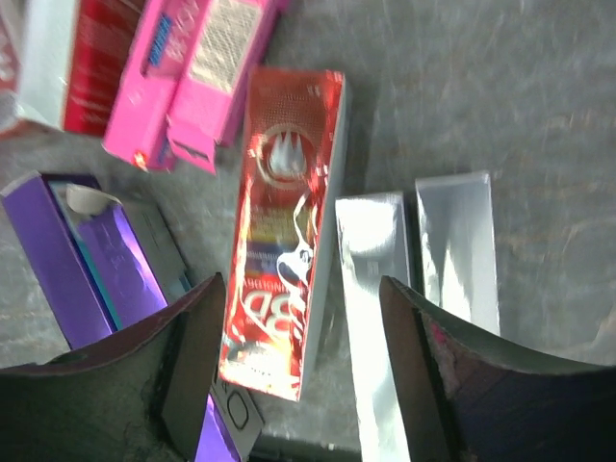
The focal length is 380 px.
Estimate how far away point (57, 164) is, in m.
0.308
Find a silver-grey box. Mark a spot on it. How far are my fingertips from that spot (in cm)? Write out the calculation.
Where the fingertips would meet: at (301, 284), depth ≈ 14.9 cm
Silver-grey box: at (454, 204), depth ≈ 19.4 cm
Ahead = object depth - fingertip depth = 19.4 - 14.9 = 4.5 cm
Right of the fingertips ≈ 7.9 cm
Down from the fingertips ≈ -3.5 cm
Total distance = √(ahead² + right² + down²) = √(4.5² + 7.9² + (-3.5)²) = 9.7 cm
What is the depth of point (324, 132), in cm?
20.9
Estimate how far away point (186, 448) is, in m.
0.101
